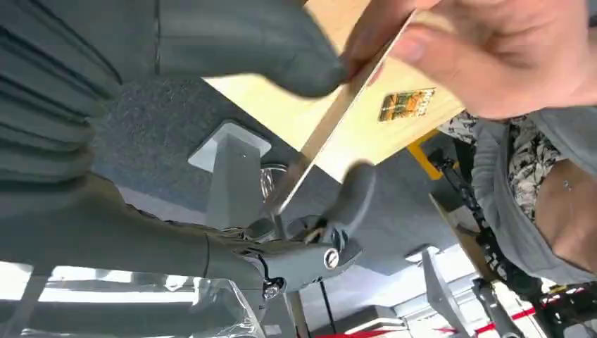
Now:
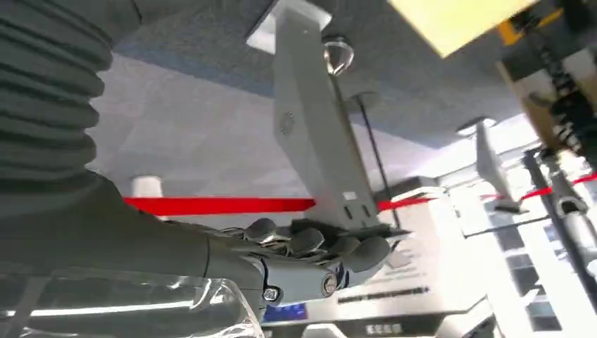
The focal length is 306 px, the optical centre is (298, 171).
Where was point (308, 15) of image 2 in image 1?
[249, 142]
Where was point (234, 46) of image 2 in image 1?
[176, 163]
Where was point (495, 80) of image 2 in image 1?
[430, 210]
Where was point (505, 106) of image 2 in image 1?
[444, 235]
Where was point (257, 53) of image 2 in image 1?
[198, 172]
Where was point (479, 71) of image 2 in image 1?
[413, 201]
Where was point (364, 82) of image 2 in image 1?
[307, 205]
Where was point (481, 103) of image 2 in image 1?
[422, 231]
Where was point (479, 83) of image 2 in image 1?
[416, 211]
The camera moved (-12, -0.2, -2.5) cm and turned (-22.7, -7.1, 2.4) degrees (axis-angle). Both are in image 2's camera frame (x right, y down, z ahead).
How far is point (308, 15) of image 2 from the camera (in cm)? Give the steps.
In image 1: (249, 142)
Lens distortion: small
With the camera's turn undone = (249, 142) rotated by (22.7, 7.1, -2.4) degrees = (280, 10)
Shift in x = 280 - 308 = -28 px
Pixels from centre = 280 - 298 = -18 px
Depth = (focal length · move right - pixels from centre · move ahead) / shift = (306 · (-12) - (-18) · (-2.5)) / (-28) = (-3672 - 45) / (-28) = -3717 / (-28) = 132.8 cm
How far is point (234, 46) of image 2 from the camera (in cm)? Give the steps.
In image 1: (176, 163)
Lens distortion: small
With the camera's turn undone = (176, 163) rotated by (22.7, 7.1, -2.4) degrees = (207, 41)
Shift in x = 207 - 234 = -27 px
Pixels from centre = 207 - 298 = -91 px
Depth = (focal length · move right - pixels from centre · move ahead) / shift = (306 · (-12) - (-91) · (-2.5)) / (-27) = (-3672 - 227.5) / (-27) = -3899.5 / (-27) = 144.4 cm
